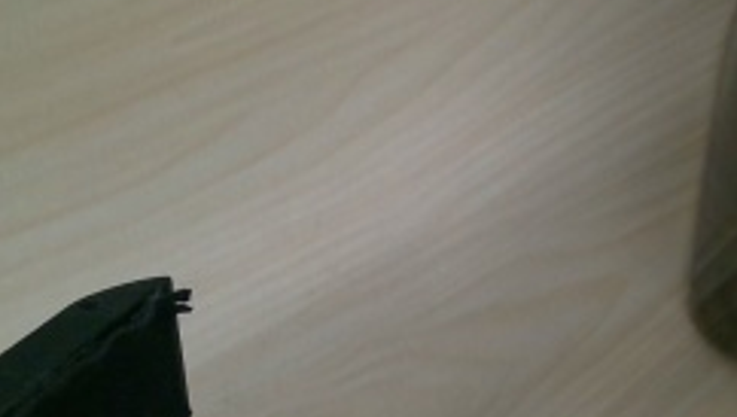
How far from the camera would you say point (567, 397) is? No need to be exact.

22 centimetres

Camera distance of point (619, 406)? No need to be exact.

22 centimetres

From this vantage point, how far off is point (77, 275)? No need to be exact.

24 centimetres

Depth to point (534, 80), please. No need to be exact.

29 centimetres

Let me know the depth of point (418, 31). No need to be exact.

30 centimetres

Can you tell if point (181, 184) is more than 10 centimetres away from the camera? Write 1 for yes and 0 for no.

1

